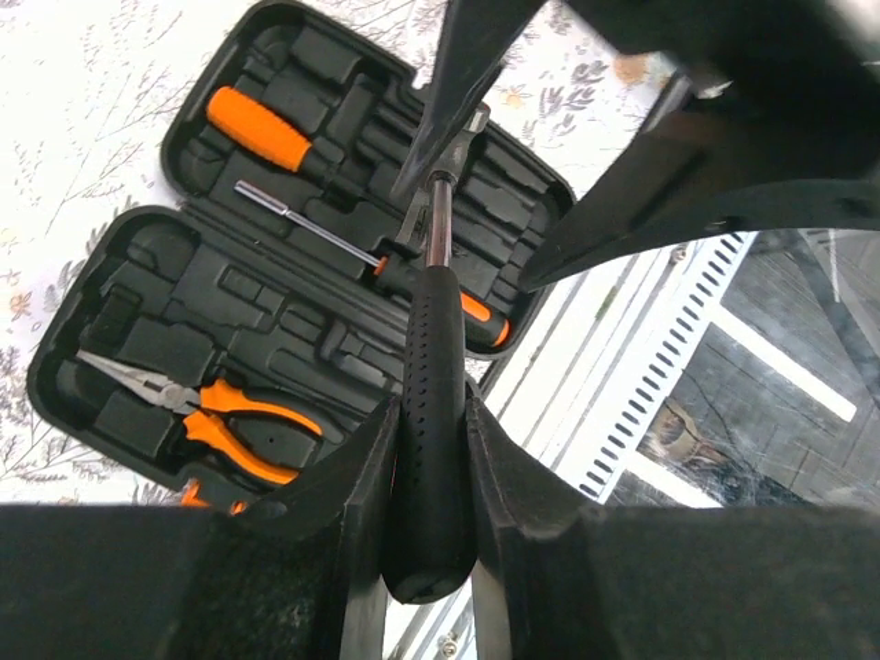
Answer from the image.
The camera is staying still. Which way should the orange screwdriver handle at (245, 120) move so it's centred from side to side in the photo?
right
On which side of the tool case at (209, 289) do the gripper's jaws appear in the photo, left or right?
right
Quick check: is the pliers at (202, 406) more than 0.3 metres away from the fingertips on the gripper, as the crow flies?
no
